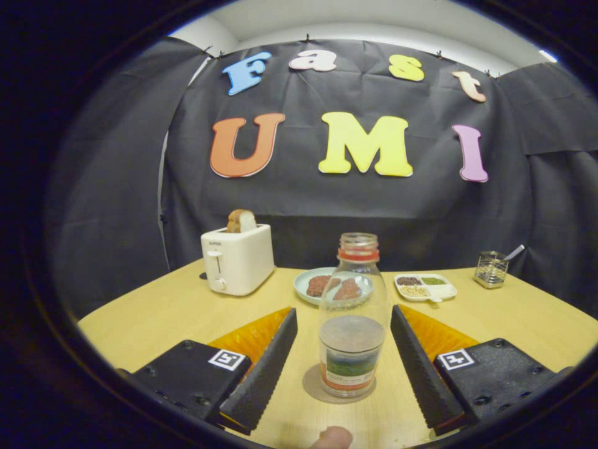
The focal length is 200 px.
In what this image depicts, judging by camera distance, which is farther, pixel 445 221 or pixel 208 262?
pixel 445 221

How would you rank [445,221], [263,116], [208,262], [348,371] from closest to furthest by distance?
[348,371], [208,262], [445,221], [263,116]

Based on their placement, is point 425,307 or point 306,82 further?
point 306,82

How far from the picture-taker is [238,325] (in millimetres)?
321

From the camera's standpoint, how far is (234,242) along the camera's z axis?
42.2 cm

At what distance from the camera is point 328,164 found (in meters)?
0.683

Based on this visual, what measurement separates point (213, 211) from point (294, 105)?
22.45 inches

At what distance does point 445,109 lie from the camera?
599mm

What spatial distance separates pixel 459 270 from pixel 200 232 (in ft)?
3.284

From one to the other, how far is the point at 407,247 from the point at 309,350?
0.564m

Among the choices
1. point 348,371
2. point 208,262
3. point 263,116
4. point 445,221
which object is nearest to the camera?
point 348,371

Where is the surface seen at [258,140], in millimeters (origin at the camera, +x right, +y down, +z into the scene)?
(-170, -367, 723)

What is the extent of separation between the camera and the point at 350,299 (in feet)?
0.414

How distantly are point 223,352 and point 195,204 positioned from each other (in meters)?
0.809

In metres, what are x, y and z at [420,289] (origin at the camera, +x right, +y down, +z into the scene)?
(0.298, 0.190, 0.422)

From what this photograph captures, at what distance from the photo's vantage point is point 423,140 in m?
0.630

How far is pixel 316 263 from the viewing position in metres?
0.690

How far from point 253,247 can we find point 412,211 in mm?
542

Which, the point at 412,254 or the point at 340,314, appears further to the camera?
the point at 412,254

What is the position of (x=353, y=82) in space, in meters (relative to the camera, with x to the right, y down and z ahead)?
(0.187, -0.720, 0.665)

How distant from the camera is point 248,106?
73.4cm

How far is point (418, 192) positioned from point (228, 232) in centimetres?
63.6

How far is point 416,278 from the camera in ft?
1.607
